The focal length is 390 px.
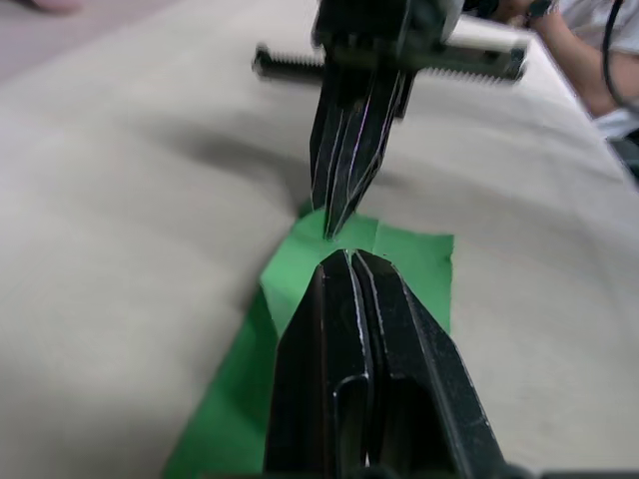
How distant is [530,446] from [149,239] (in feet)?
0.49

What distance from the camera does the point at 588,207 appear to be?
22.2 centimetres

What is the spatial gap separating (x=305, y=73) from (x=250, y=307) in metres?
0.12

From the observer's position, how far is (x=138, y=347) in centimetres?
12.2

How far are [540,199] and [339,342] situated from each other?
20.3 centimetres

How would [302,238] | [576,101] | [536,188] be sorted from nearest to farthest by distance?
1. [302,238]
2. [536,188]
3. [576,101]

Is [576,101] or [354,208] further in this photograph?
[576,101]

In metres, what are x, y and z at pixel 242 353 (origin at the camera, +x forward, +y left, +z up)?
(0.126, 0.025, -0.037)

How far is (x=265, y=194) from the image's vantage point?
185 mm

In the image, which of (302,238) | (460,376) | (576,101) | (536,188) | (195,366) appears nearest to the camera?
(460,376)

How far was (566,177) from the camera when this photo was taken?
24.4cm

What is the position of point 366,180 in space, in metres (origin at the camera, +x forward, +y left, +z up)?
(0.170, -0.020, 0.025)

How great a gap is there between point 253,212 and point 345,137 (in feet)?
0.17

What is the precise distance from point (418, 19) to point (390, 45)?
0.051 ft

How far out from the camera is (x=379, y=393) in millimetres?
61

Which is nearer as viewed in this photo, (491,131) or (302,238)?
(302,238)

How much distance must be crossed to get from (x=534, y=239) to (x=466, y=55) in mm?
97

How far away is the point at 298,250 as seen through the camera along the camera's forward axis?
6.25 inches

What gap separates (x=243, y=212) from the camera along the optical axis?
17.4cm

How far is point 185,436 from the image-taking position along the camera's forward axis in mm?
107

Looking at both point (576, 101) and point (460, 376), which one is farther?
point (576, 101)

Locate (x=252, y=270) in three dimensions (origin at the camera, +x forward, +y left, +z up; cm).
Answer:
(15.1, 2.6, -1.2)

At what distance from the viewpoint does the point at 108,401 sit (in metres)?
0.11
